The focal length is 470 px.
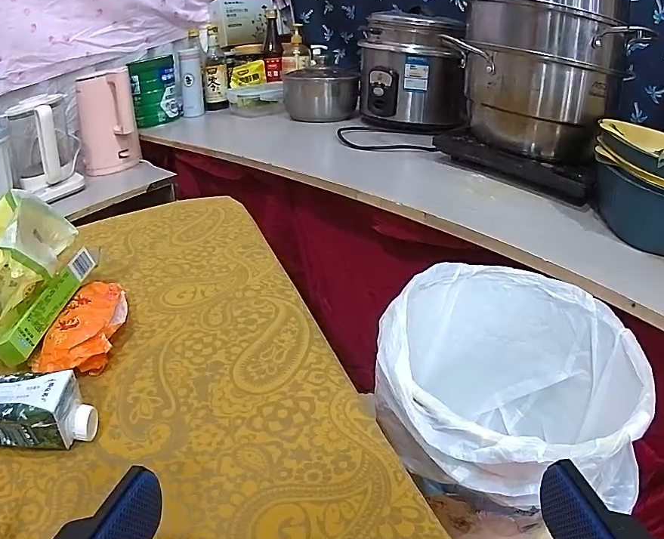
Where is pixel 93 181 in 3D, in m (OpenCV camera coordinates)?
(-0.538, -0.215, 0.955)

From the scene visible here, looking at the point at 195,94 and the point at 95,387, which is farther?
the point at 195,94

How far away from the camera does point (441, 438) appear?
306 mm

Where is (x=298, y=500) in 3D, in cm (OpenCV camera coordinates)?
(-2.3, 14.6, 27.2)

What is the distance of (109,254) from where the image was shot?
1.875 ft

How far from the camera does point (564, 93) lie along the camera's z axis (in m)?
0.612

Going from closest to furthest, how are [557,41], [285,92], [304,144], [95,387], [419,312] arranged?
[95,387] < [419,312] < [557,41] < [304,144] < [285,92]

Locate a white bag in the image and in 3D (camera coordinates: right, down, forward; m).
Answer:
[509, 376], at (0.207, 0.121, 0.508)

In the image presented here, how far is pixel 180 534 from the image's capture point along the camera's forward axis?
0.247m

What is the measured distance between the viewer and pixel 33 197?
15.12 inches

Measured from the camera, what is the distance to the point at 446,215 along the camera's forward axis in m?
0.583

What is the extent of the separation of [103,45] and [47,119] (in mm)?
378

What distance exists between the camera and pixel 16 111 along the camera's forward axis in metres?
0.785

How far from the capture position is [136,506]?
0.089m

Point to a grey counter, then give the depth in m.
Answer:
(501,210), 0.606 m

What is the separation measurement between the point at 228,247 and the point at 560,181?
0.485 m

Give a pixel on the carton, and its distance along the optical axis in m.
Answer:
[18, 410], 0.276 m

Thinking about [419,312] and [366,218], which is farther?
[366,218]

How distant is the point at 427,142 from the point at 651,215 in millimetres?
493

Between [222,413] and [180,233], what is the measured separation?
0.343 metres
